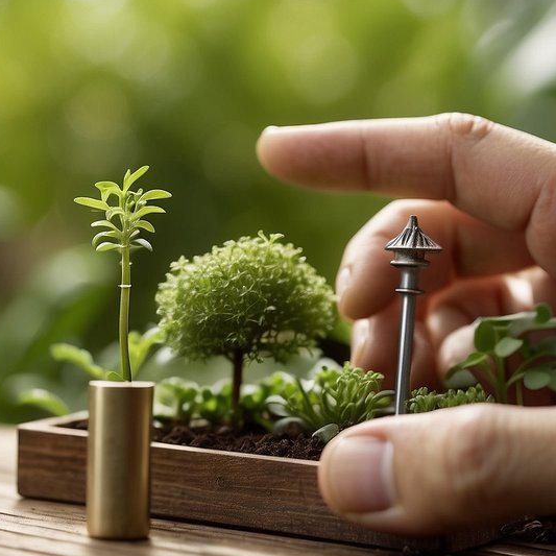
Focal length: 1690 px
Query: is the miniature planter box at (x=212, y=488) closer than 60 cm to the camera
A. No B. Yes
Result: B.
